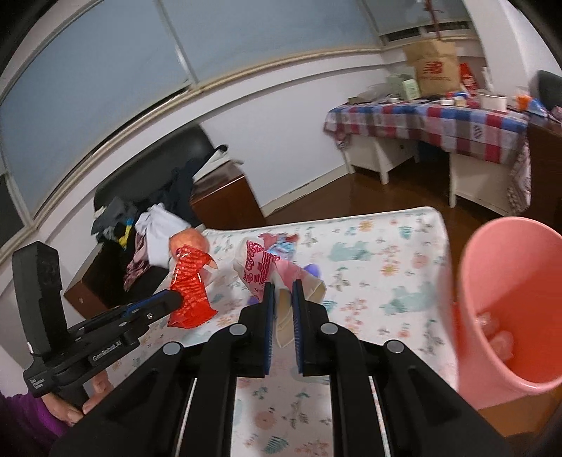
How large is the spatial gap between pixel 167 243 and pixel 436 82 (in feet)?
5.108

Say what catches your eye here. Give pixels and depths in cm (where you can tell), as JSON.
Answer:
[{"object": "purple scrap", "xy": [312, 269]}, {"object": "crumpled colourful wrapper", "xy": [281, 246], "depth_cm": 33.8}, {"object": "pink trash bin", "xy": [509, 316]}]

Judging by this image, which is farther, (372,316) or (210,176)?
(210,176)

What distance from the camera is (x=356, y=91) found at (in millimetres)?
1369

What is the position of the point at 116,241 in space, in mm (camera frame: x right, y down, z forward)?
(-789, 45, 804)

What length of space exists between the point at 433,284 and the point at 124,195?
4.190 feet

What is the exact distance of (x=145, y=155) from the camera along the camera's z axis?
95.2 centimetres

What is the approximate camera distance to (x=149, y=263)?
754 millimetres

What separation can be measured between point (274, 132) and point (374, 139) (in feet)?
2.127

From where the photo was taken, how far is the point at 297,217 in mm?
1386

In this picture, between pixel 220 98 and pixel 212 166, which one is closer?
pixel 212 166

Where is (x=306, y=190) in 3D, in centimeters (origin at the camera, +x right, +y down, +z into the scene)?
(17.7, -30.4, 157.6)

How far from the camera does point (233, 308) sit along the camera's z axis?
0.966ft

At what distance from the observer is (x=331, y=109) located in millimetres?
1375

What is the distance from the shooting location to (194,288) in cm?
18.5

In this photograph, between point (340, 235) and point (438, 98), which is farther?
point (438, 98)

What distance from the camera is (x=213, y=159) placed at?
0.905 metres

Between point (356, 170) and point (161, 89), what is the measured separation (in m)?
1.520
